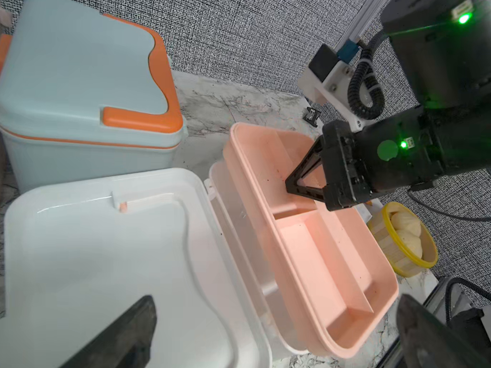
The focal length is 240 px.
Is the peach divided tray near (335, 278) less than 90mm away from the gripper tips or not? no
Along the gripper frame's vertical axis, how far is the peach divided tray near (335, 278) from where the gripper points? down 147mm
